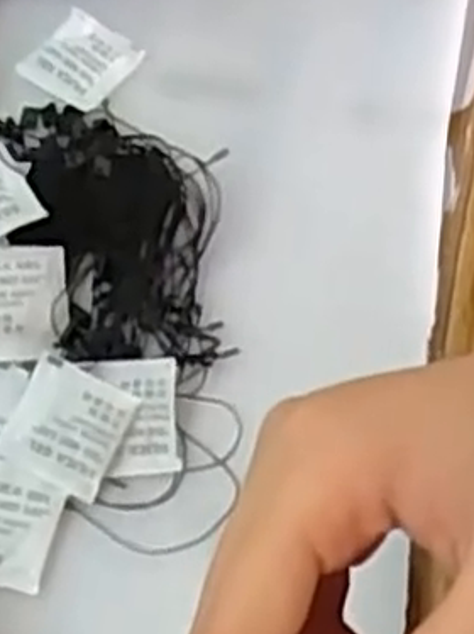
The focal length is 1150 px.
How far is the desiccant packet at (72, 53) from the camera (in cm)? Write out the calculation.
Endpoints: (118, 33), (54, 100)
Actual span ≈ 3.9 cm
Span in the image = √((118 - 54)² + (100 - 33)²) = 93 px
Distance from the camera = focal length · actual span / span in the image = 1150 · 3.9 / 93 = 48.2 cm
